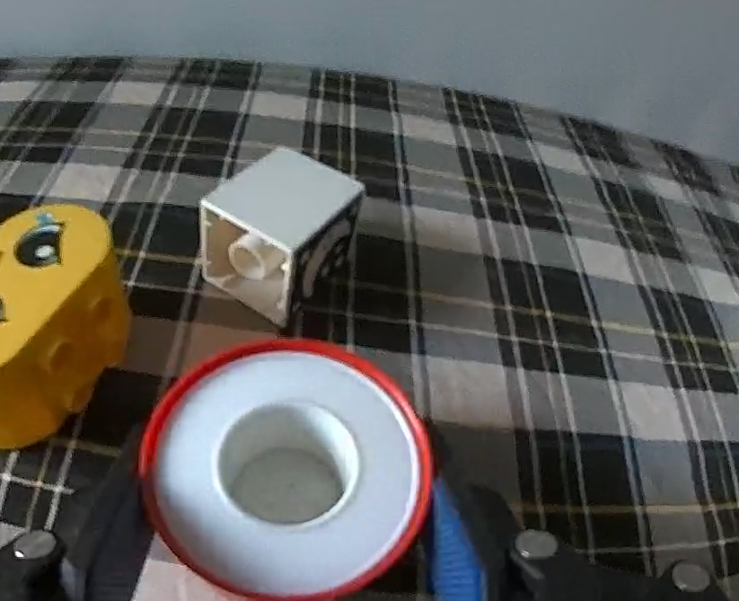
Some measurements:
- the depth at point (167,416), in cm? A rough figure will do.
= 10
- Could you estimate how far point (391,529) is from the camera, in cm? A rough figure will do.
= 9
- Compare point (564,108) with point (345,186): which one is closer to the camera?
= point (345,186)
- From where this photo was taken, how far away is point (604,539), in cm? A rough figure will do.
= 13
